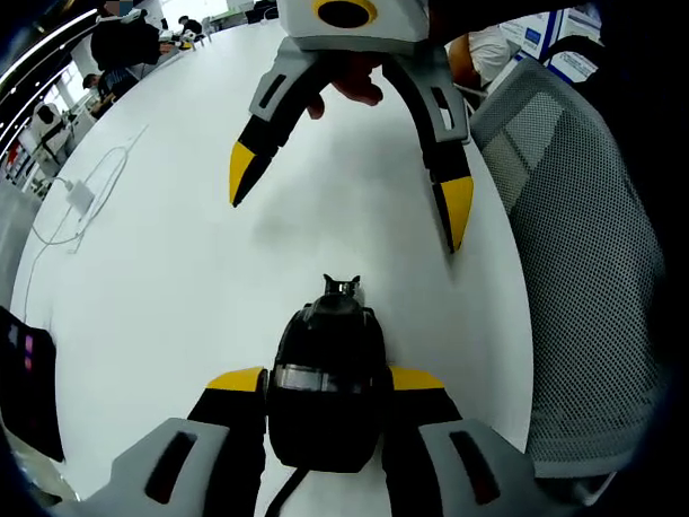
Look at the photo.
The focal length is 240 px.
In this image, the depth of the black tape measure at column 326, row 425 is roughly 6.8 cm.
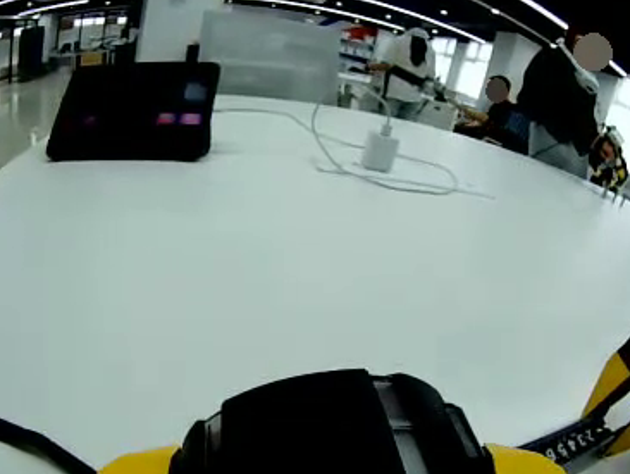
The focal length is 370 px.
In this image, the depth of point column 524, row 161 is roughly 109.9 cm.
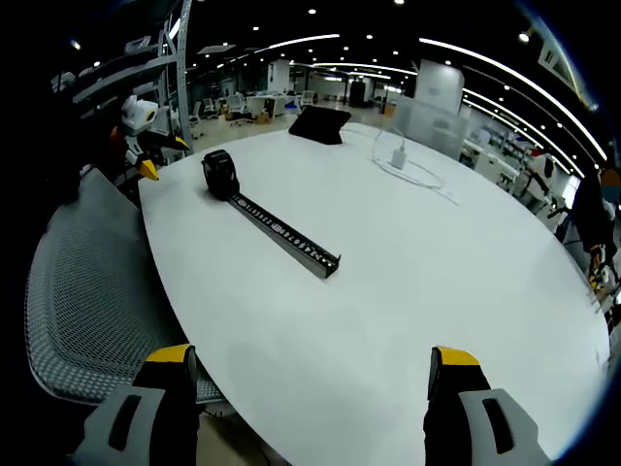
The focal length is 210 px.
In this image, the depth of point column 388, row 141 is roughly 63.5 cm.
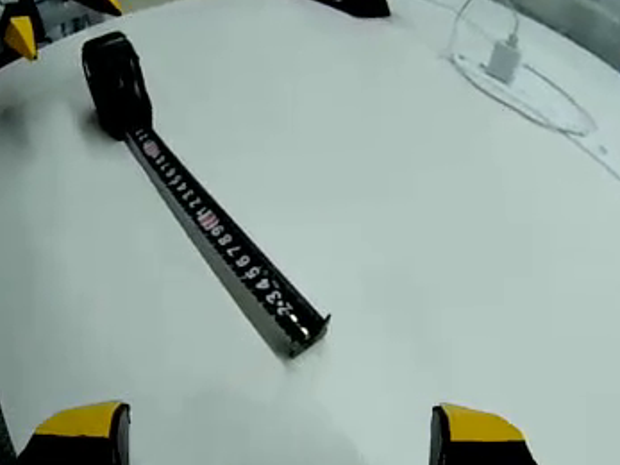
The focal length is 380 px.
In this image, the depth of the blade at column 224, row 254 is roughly 22.0 cm.
